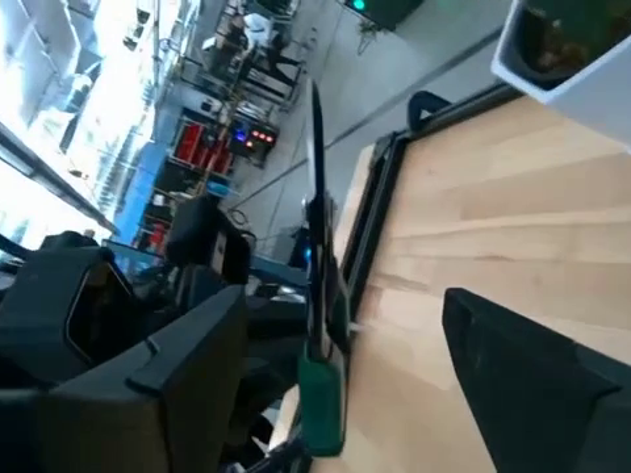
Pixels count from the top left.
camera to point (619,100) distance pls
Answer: 0.245 metres.
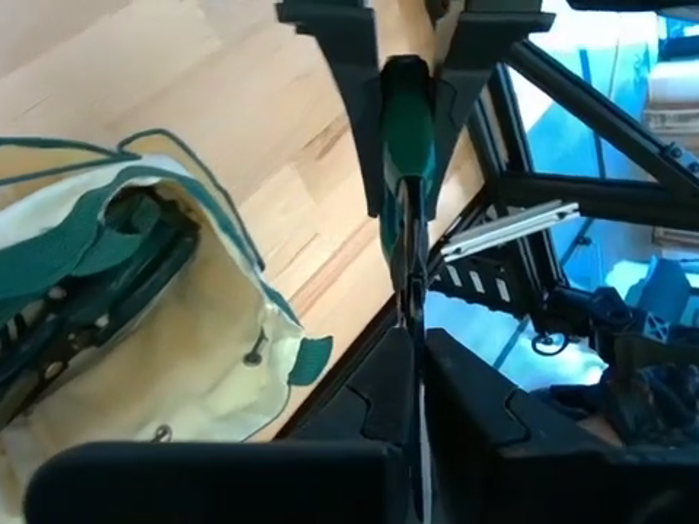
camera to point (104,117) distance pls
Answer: 0.294 metres.
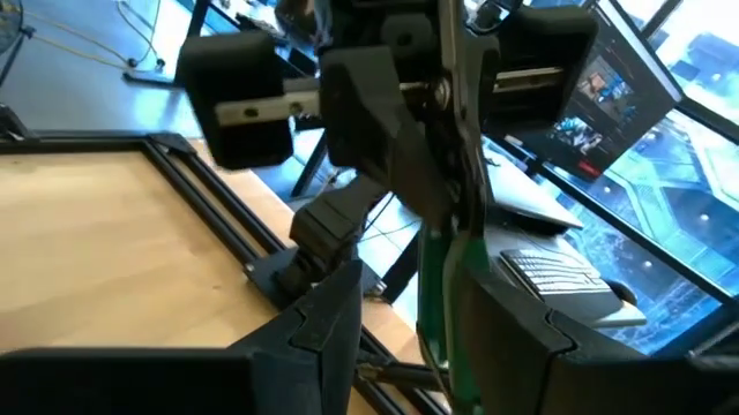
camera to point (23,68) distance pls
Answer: 2.035 metres.
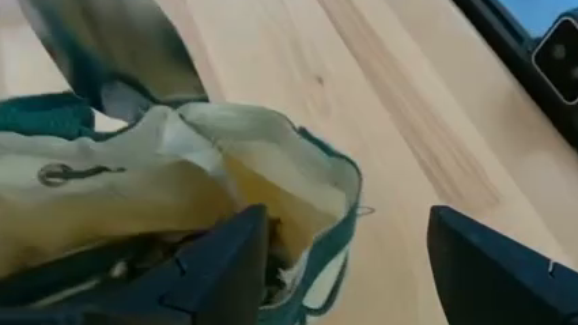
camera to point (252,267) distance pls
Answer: 0.088 metres.
